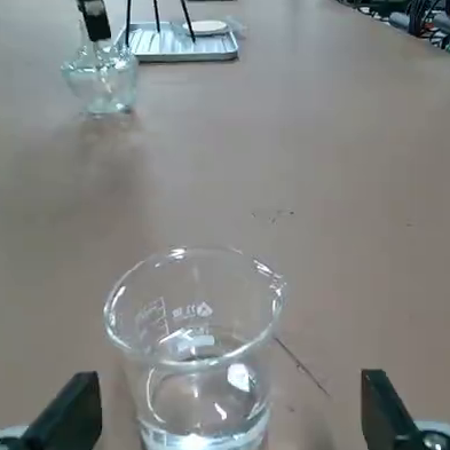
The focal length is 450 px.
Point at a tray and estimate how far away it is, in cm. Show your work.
Location: (172, 46)
Endpoints: (129, 42), (236, 42)
Apparent size = 236 − 129 = 107 px
Actual size ≈ 18.3 cm
Depth = focal length × actual size ÷ apparent size = 450 × 18.3 ÷ 107 = 77.0 cm
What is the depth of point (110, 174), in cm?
37.3
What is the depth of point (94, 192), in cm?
34.7
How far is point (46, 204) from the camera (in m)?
0.331
